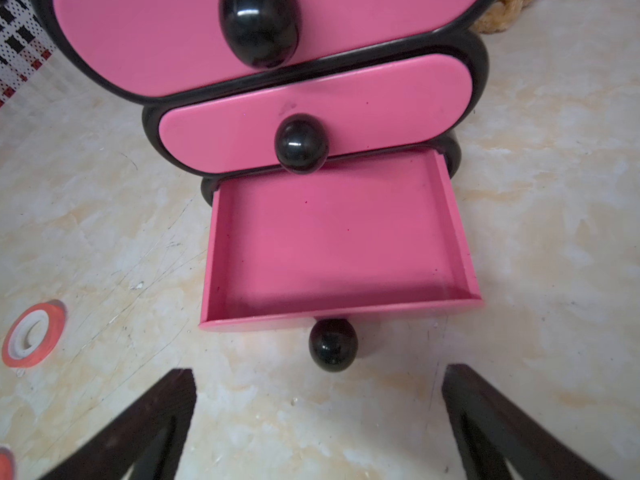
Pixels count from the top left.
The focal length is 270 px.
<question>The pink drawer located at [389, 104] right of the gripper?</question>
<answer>yes</answer>
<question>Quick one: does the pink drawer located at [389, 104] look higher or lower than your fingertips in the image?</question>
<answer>In the image, the pink drawer located at [389, 104] appears higher than the fingertips.</answer>
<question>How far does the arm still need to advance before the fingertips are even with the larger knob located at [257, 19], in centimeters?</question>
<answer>It's 4.7 cm.</answer>
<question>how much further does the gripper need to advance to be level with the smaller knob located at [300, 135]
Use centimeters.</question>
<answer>It's 9.2 cm.</answer>
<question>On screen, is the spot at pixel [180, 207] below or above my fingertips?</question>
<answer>In the picture, the spot at pixel [180, 207] is above the fingertips.</answer>
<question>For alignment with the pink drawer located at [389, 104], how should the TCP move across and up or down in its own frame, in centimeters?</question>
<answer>Move 3.9 cm to the right and 8.0 cm up.</answer>
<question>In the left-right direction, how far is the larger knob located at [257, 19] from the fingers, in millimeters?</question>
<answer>20 mm to the left, more or less.</answer>
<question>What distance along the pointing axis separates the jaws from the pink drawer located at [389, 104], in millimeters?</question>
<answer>98 mm forward.</answer>
